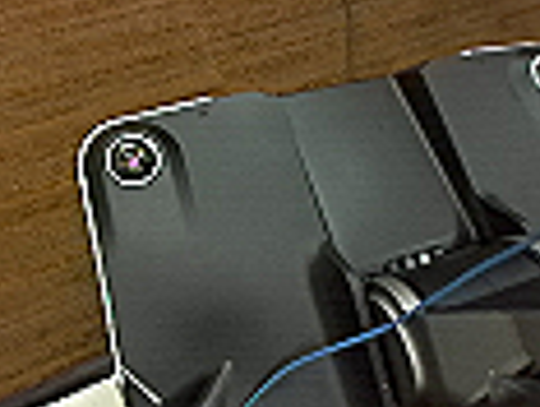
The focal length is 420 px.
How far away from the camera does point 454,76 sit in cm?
52.7

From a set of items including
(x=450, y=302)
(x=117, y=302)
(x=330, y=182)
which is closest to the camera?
(x=450, y=302)

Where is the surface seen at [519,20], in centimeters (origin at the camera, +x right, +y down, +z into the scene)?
(48.4, -35.4, 78.8)

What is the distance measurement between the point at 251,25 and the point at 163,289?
52.1cm

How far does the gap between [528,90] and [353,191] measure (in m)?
0.28

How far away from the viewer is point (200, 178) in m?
0.44

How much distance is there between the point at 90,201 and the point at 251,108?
19.5 centimetres

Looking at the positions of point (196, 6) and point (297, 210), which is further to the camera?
point (196, 6)

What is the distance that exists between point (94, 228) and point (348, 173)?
28.4cm

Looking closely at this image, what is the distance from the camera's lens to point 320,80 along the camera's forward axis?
60.1 cm

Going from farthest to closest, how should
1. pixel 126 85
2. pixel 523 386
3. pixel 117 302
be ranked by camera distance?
pixel 126 85
pixel 117 302
pixel 523 386

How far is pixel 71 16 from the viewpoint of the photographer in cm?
68.7

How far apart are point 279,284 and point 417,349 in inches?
5.63

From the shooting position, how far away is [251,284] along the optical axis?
41.4 cm

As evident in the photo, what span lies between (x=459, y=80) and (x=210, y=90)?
0.38 metres

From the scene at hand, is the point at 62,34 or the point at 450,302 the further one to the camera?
the point at 62,34

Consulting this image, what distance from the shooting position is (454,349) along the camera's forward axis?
0.996 feet

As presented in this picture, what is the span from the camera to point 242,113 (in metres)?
0.47

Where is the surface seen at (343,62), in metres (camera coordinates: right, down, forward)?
(0.114, -0.217, 0.640)

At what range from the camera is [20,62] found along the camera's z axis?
66.0 cm

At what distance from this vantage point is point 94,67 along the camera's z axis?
664 mm

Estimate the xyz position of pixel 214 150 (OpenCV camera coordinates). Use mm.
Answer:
(-59, -57, 453)

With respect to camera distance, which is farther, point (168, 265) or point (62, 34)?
point (62, 34)
